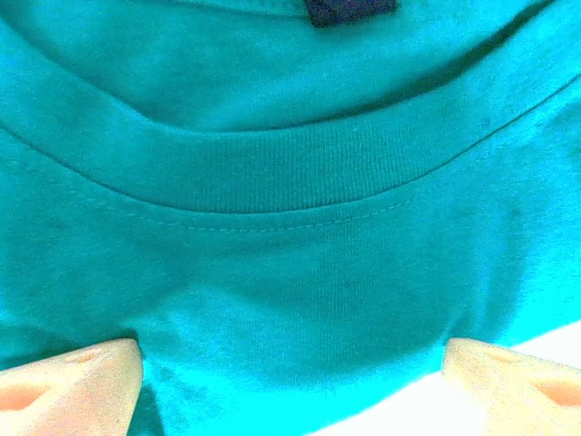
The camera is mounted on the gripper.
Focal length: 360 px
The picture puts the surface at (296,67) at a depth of 92 millimeters.
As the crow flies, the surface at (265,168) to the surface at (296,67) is 27 millimeters.
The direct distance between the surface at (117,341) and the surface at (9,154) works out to 52 millimeters.
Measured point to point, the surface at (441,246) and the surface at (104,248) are 92 millimeters apart.
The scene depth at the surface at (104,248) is 91 millimeters.
